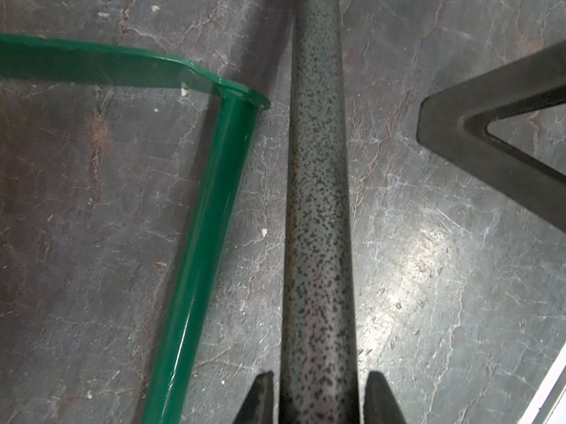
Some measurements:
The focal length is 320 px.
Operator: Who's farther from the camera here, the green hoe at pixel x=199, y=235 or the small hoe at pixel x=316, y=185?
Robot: The green hoe lies farther out.
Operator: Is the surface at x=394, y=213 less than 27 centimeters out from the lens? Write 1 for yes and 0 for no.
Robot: 1
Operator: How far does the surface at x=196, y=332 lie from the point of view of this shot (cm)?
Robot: 19.0 centimeters from the camera.
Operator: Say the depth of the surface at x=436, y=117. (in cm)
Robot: Depth: 10.9 centimeters.
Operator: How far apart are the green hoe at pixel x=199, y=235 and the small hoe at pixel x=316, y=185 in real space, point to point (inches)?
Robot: It's about 4.0 inches.
